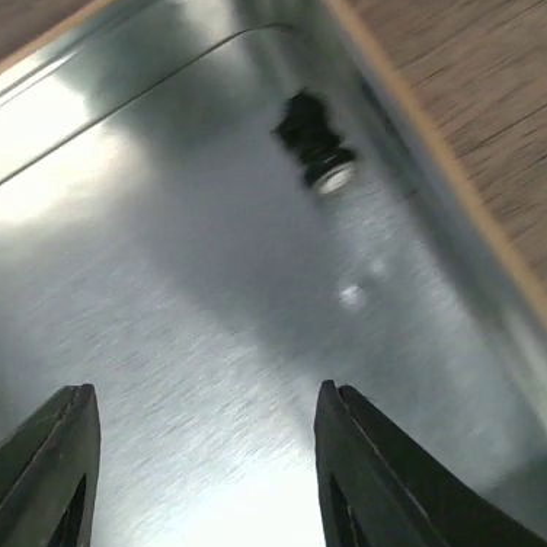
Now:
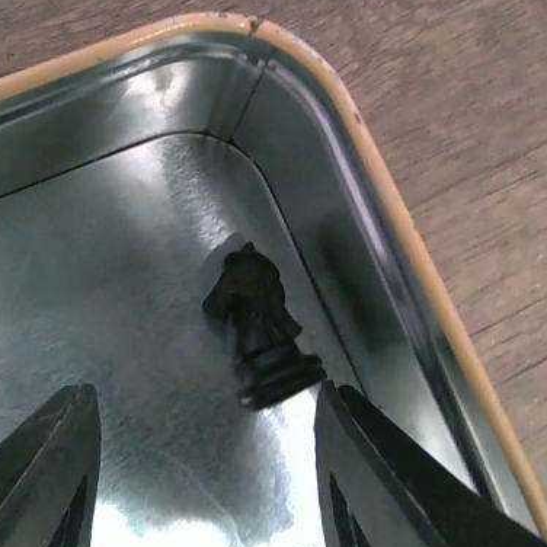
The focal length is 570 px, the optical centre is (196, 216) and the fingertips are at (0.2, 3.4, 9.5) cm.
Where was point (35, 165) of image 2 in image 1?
[157, 64]
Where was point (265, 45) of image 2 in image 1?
out of view
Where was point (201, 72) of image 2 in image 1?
out of view
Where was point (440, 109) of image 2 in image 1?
out of view
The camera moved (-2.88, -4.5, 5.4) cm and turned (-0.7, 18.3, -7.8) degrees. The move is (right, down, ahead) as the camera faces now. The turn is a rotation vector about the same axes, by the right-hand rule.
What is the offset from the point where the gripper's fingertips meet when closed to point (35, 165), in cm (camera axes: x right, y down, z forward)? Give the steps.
Match in image 1: (157, 64)
Lens distortion: small
Corrected for the turn = (157, 64) rotated by (0.7, -18.3, 7.8) degrees = (-13, 28)
Shift in y = 28 - 165 = -137 px
Pixels from centre = 28 - 216 = -188 px
Depth = (focal length * move down - pixels from centre * move ahead) / shift = (570 * (-4.5) - (-188) * 5.4) / (-137) = (-2565 - (-1015.2)) / (-137) = -1549.8 / (-137) = 11.3 cm
Right of the camera = (x - centre x) * depth / focal length = (35 - 196) * 11.3 / 570 = -3.2 cm
Down from the camera = (y - centre y) * depth / focal length = (165 - 216) * 11.3 / 570 = -1.0 cm
Offset = (right, down, depth) - fingertips = (-3.2, -1.0, 11.3) - (0.2, 3.4, 9.5) = (-3.4, -4.4, 1.8) cm
If I closed now, would that point be between the fingertips? no
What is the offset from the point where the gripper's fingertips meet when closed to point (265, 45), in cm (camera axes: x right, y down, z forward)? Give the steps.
Match in image 1: out of view, so can't triangulate
Depth by eye ≈ 7.6 cm
Right of the camera = (x - centre x) * depth / focal length = (265 - 196) * 7.6 / 570 = 0.9 cm
Down from the camera = (y - centre y) * depth / focal length = (45 - 216) * 7.6 / 570 = -2.3 cm
Offset = (right, down, depth) - fingertips = (0.9, -2.3, 7.6) - (0.2, 3.4, 9.5) = (0.7, -5.7, -1.9) cm
If I closed now, would that point be between the fingertips? no
